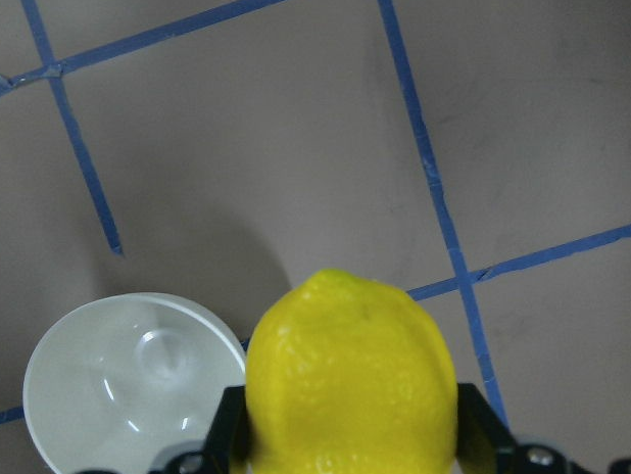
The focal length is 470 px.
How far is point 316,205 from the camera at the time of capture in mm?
354

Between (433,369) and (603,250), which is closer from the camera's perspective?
(433,369)

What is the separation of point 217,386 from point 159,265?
10.8cm

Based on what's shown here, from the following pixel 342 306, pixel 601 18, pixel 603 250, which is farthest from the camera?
pixel 603 250

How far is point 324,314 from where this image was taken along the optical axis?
13.0 centimetres

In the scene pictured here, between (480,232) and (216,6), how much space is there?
0.251 metres

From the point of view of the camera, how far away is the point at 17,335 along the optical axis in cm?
37.5

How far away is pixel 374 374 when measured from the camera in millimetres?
125

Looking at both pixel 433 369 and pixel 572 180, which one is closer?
pixel 433 369

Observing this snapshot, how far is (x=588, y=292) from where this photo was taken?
363 millimetres

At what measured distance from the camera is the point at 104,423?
0.358m

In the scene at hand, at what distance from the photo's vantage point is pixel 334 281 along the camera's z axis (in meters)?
0.134

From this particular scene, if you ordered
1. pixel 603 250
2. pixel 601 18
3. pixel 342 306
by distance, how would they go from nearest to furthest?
1. pixel 342 306
2. pixel 601 18
3. pixel 603 250

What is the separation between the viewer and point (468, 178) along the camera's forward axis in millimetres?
350

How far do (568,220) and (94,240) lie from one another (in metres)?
0.357

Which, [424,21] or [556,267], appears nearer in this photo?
[424,21]

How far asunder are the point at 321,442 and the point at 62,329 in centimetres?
24.4

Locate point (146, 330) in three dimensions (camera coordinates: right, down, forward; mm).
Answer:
(-132, 73, 370)

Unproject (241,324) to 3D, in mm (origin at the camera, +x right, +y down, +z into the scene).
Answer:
(-58, 68, 370)

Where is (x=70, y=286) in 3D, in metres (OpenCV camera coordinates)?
(-0.190, 0.038, 0.367)

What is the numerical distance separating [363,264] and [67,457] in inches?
9.77

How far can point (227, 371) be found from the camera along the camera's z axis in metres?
0.374

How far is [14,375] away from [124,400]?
9.4cm
